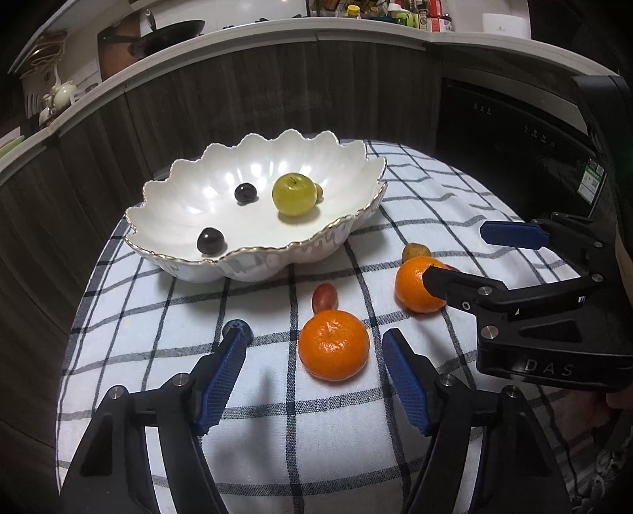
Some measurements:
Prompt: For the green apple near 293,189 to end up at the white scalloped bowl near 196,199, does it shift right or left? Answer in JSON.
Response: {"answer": "left"}

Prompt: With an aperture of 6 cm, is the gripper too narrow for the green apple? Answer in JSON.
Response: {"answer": false}

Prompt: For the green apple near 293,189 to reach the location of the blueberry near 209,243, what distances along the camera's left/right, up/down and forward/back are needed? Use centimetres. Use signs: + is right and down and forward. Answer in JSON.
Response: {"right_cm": -8.2, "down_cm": 5.6, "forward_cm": -1.5}

